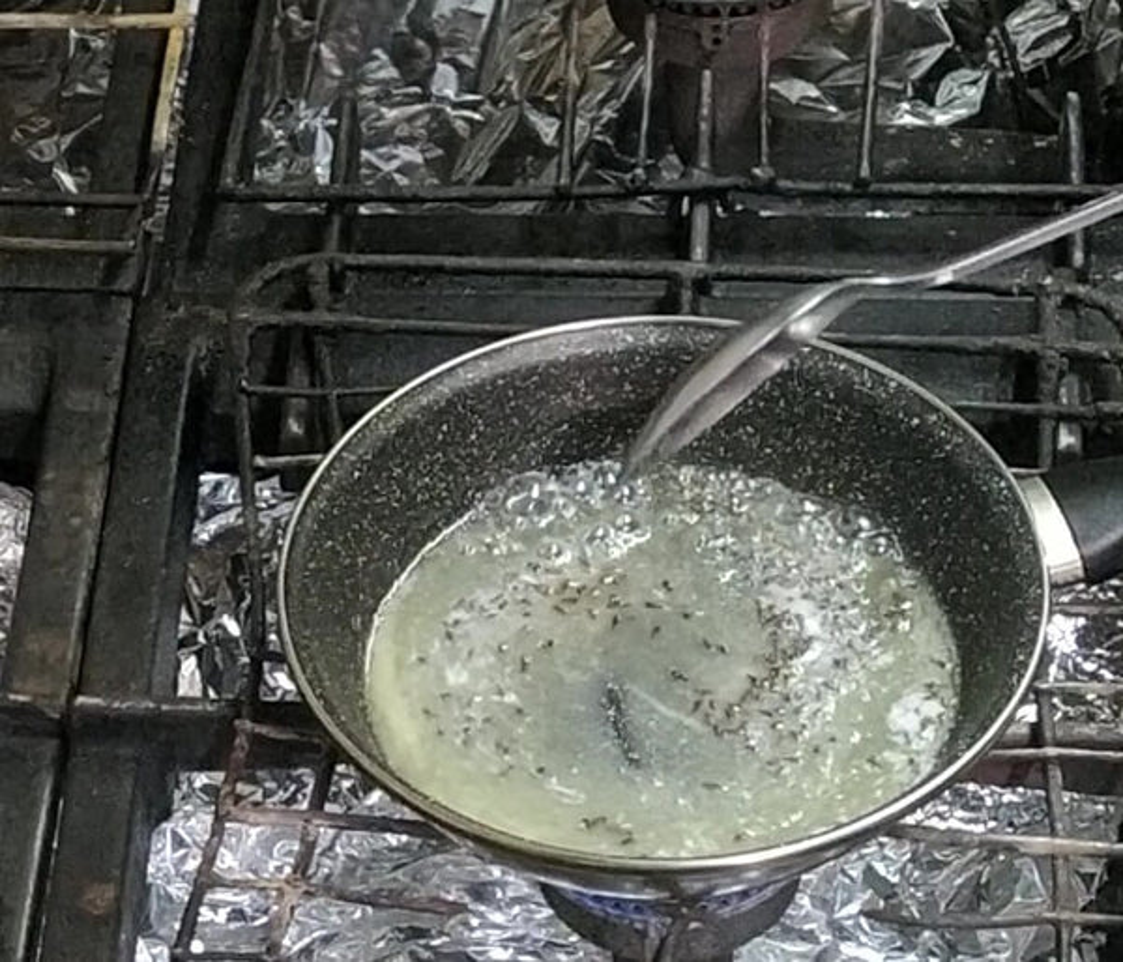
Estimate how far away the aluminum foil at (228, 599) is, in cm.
83.1
